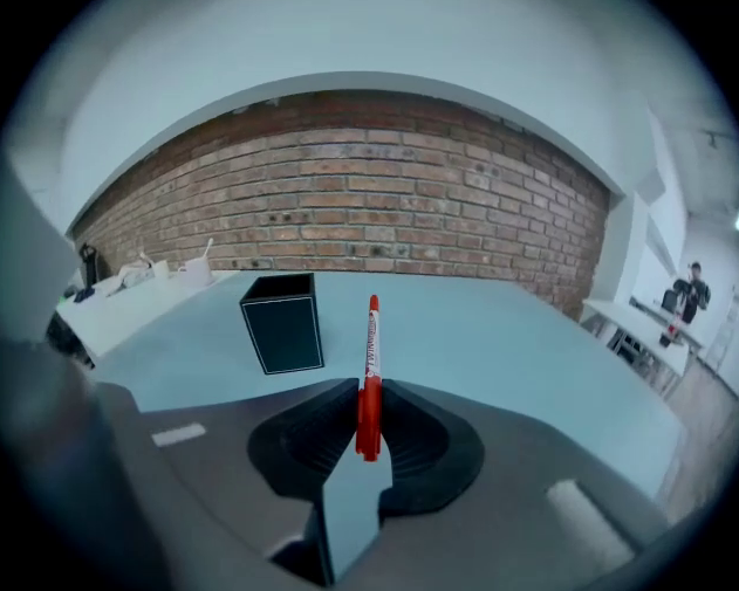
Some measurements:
brick wall (x, y):
368,194
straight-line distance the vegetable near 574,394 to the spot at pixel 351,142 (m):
Not in this picture.
